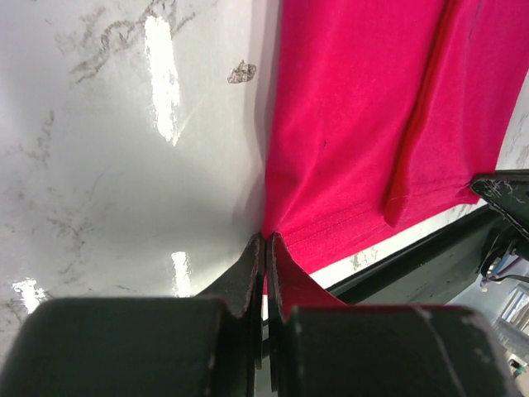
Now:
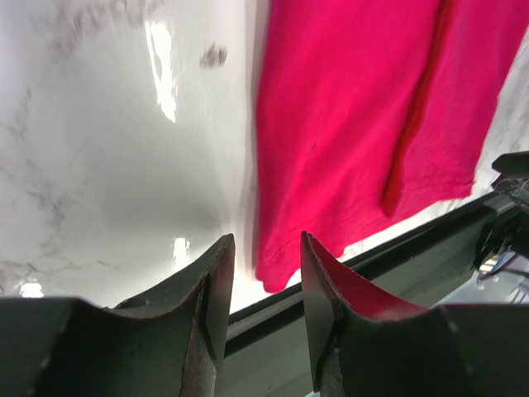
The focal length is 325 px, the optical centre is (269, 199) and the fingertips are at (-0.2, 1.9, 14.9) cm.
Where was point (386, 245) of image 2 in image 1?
[399, 251]
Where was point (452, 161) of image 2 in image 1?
[463, 165]
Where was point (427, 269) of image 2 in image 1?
[435, 274]
